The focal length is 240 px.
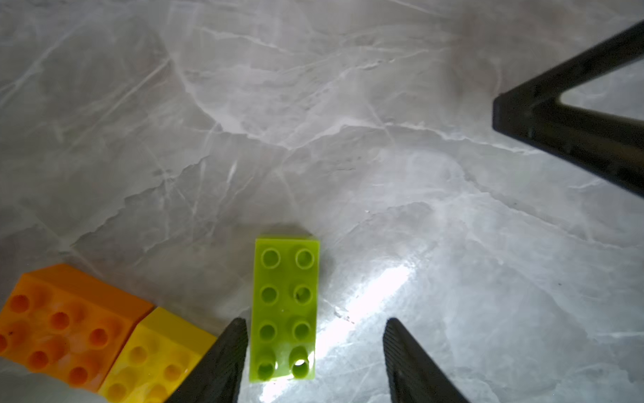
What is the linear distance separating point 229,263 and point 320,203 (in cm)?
6.0

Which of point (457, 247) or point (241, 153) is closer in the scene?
point (241, 153)

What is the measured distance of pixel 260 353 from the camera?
0.109 metres

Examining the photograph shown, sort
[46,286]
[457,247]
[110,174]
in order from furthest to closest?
[457,247] → [110,174] → [46,286]

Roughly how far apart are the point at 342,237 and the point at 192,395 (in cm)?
9.6

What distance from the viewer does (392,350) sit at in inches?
3.50

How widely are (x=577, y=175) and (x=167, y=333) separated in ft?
0.889

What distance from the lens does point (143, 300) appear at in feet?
0.395

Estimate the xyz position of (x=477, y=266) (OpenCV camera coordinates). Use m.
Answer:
(0.101, 0.039, 0.157)

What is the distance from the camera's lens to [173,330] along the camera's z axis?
112 millimetres

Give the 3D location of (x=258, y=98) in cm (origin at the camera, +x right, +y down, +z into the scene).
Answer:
(-3.6, -5.4, 13.2)

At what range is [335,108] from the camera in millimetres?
140

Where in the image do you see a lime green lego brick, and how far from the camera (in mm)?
(285,308), 112 mm

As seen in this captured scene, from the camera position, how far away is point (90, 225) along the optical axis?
116mm

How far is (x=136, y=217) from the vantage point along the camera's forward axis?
120mm

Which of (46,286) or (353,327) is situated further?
(353,327)

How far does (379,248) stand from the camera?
0.476 feet

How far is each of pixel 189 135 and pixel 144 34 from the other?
54mm
